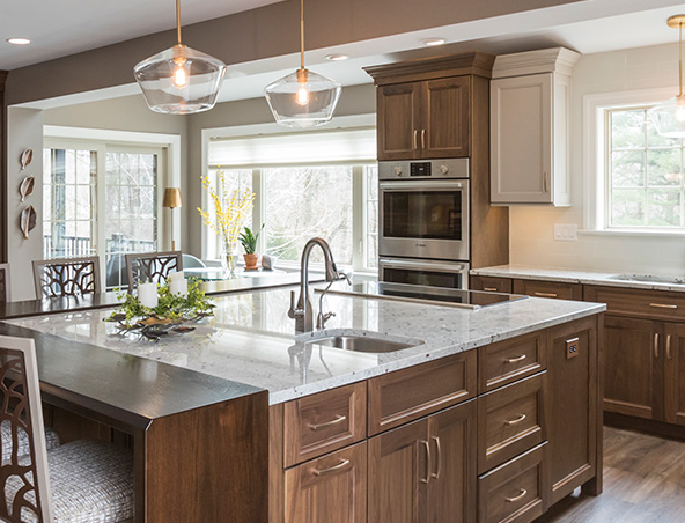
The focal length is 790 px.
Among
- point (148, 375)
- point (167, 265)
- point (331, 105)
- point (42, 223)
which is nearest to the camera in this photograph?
point (148, 375)

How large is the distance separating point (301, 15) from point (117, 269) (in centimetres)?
472

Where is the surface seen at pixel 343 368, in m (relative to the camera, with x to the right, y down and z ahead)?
(0.00, 0.30, 2.18)

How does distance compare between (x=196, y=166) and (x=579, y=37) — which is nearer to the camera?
(x=579, y=37)

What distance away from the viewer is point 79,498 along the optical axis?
1.78 metres

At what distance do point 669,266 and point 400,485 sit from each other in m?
3.51

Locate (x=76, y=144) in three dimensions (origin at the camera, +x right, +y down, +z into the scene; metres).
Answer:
(-2.61, -1.14, 7.81)

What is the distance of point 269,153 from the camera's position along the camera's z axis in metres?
7.93

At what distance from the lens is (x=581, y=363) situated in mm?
3417

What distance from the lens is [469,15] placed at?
3.43m

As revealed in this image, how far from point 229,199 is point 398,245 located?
3.10m

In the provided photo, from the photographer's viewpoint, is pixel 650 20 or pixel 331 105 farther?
pixel 650 20

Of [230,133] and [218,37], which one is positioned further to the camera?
[230,133]

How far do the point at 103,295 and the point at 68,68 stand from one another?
2.38 m

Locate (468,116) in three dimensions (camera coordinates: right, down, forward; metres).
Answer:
(0.83, -0.96, 5.38)

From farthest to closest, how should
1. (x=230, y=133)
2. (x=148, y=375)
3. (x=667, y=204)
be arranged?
1. (x=230, y=133)
2. (x=667, y=204)
3. (x=148, y=375)

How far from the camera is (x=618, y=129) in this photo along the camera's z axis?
554 cm

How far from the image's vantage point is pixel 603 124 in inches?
218

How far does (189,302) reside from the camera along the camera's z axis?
2.80m

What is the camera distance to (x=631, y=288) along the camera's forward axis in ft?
15.4

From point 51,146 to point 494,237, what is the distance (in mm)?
4443

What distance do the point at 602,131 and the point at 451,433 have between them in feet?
11.8

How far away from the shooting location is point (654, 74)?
5.23m
